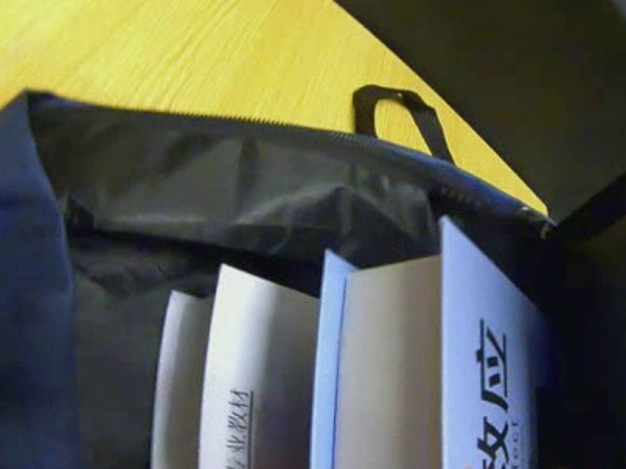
The spot at (x=578, y=83) or the spot at (x=208, y=28), which one's closer? The spot at (x=208, y=28).
Which sits further from the lens, the spot at (x=330, y=50) or the spot at (x=415, y=64)? The spot at (x=415, y=64).
Work out whether the spot at (x=587, y=55) or the spot at (x=567, y=137) is the more distant one. The spot at (x=567, y=137).
Camera distance of the spot at (x=205, y=2)? No need to be exact. 260 mm.
From the spot at (x=208, y=28), how far is the spot at (x=567, y=137)? No need to be exact. 318 mm.
